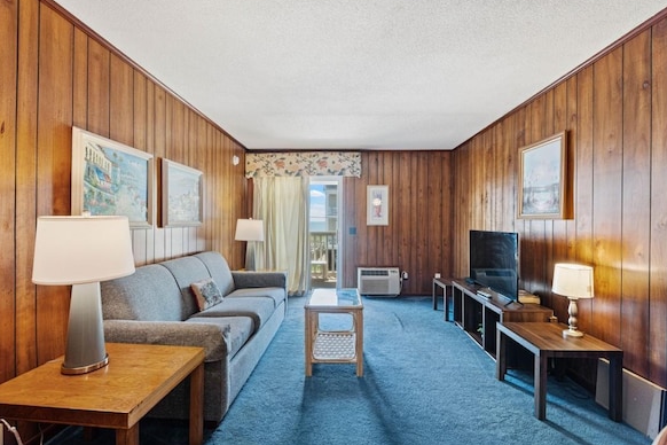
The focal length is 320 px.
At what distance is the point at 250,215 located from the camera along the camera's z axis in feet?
17.6

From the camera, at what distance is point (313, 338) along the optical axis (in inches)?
108

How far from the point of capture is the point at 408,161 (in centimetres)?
532

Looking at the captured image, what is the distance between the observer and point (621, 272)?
81.6 inches

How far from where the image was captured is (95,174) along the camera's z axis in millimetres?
2046

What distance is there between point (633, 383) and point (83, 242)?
307cm

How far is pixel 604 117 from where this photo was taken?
224 centimetres

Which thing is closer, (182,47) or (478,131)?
(182,47)

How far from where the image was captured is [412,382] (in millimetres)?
2456

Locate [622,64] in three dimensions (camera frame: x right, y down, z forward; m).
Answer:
(1.85, -1.01, 2.09)

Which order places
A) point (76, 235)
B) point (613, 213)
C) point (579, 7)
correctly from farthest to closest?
point (613, 213)
point (579, 7)
point (76, 235)

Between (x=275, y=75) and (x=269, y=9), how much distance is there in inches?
30.9

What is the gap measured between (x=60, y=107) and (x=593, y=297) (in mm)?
3593

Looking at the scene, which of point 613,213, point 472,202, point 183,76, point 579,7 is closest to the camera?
point 579,7

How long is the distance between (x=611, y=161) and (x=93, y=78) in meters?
3.45

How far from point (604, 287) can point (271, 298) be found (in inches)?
108

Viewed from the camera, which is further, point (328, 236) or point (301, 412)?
point (328, 236)

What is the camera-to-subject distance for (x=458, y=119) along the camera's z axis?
373 cm

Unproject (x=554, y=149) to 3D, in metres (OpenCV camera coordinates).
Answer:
(1.85, -0.61, 2.72)

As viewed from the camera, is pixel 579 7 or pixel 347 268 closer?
pixel 579 7

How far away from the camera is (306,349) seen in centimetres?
256

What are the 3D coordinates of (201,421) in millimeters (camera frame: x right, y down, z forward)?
(-729, 1094, 1736)

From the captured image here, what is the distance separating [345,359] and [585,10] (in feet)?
9.01
